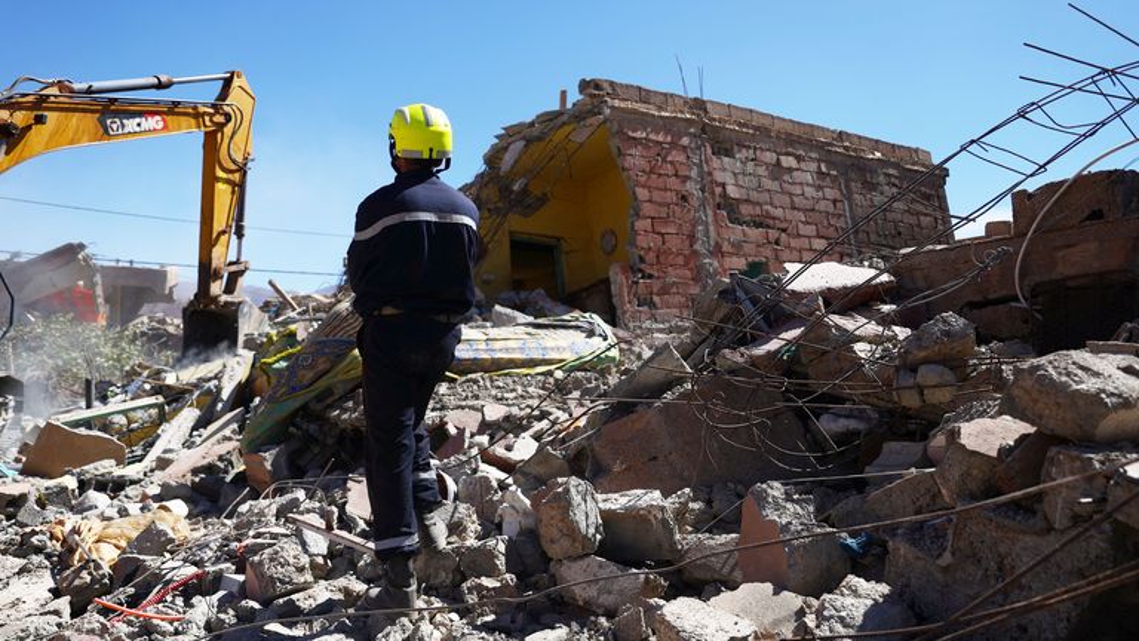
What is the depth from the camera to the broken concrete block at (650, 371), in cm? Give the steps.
Opposite edges: (608, 397), (671, 344)
Physical span across the line of sight ≈ 39.6 cm
Span in the image = √((671 − 608)² + (397 − 344)²) = 82 px
Focal length ≈ 820 px
Distance = focal length × physical span ÷ span in the image = 820 × 39.6 ÷ 82 = 396.0 cm
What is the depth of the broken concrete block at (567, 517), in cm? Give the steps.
Opposite edges: (559, 478), (575, 558)
Physical span across the line of sight ≈ 27.7 cm
Span in the image = √((575 − 559)² + (558 − 478)²) = 82 px
Distance = focal length × physical span ÷ span in the image = 820 × 27.7 ÷ 82 = 277.0 cm
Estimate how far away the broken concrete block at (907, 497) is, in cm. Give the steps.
Opposite edges: (865, 507), (940, 487)
Physical span across the line of sight ≈ 24.1 cm
Span in the image = √((940 − 865)² + (507 − 487)²) = 78 px
Distance = focal length × physical span ÷ span in the image = 820 × 24.1 ÷ 78 = 253.4 cm
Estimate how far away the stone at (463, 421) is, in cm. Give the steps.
Opposite edges: (446, 413), (480, 425)
Physical span across the line of sight ≈ 22.6 cm
Span in the image = √((480 − 446)² + (425 − 413)²) = 36 px
Distance = focal length × physical span ÷ span in the image = 820 × 22.6 ÷ 36 = 514.8 cm
